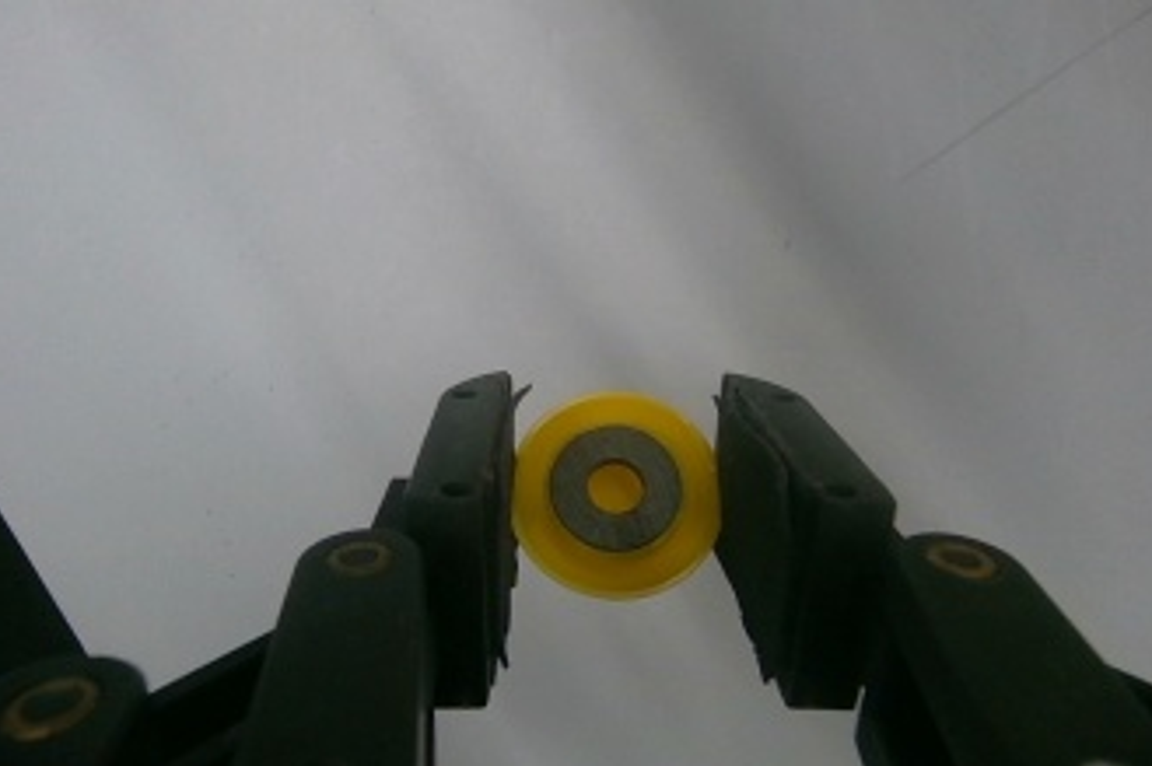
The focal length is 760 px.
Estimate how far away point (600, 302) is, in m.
0.169
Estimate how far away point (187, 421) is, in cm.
17.3
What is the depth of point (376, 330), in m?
0.172
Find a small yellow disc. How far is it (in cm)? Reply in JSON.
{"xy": [614, 505], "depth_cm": 9.5}
